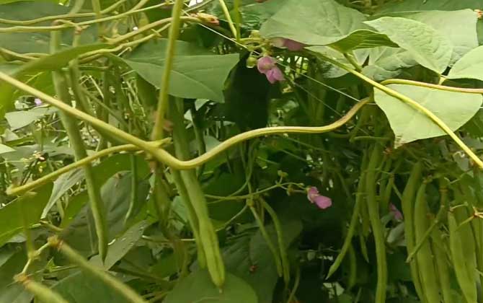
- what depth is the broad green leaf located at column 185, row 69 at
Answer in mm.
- Looks like 868 millimetres.
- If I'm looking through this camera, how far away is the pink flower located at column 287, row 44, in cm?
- Approximately 89.0 centimetres.
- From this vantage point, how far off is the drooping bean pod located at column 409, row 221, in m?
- 0.932 metres or so.
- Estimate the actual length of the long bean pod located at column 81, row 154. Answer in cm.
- That's around 18.1 centimetres.
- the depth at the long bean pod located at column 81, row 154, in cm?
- It's about 83.8 centimetres away.
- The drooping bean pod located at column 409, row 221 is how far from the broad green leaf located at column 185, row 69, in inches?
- My estimate is 9.5 inches.
